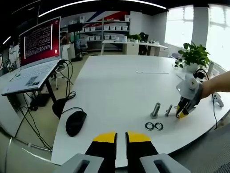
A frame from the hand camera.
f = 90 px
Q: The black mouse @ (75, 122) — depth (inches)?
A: About 11.4 in.
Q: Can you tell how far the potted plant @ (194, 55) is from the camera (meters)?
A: About 0.712 m.
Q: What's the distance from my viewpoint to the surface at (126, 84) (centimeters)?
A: About 56.7 cm.
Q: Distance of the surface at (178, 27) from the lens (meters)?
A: About 2.443 m.
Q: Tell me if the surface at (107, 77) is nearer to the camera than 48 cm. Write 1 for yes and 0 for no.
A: 0
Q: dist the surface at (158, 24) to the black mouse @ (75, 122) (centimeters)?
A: About 547.7 cm.
